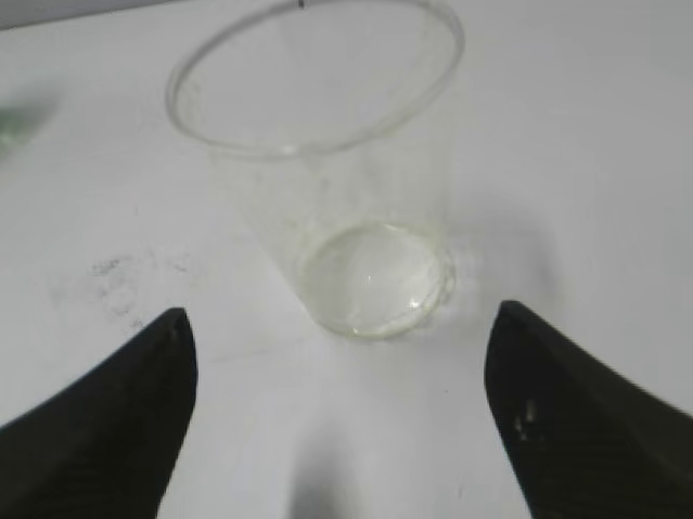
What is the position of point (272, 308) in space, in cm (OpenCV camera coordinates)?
(-2.7, 1.8, 19.5)

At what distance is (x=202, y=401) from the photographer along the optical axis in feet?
0.58

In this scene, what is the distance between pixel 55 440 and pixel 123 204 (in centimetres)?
19.9

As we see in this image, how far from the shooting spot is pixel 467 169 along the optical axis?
0.731 ft

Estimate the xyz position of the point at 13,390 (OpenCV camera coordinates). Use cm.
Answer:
(-11.8, 4.6, 19.2)

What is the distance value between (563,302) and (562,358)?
0.09 metres

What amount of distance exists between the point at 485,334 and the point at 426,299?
0.077ft

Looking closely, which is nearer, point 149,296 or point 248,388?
point 248,388

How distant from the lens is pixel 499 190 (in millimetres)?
212

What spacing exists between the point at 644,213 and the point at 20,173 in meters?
0.30

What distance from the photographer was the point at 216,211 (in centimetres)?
23.5

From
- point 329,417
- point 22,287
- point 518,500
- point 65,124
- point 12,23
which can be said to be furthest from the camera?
point 12,23

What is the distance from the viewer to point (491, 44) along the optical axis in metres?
0.28

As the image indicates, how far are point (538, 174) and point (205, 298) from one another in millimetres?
140

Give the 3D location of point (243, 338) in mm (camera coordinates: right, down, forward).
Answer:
(-36, 28, 189)

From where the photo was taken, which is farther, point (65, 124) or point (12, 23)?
point (12, 23)

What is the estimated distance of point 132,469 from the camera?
3.44 inches

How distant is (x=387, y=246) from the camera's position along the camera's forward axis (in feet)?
0.67

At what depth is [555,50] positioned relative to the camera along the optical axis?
265 millimetres

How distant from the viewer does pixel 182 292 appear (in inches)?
8.19

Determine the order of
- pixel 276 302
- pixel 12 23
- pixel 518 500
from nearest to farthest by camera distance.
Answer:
1. pixel 518 500
2. pixel 276 302
3. pixel 12 23

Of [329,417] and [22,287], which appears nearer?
[329,417]

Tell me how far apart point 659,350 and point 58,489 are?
0.16m
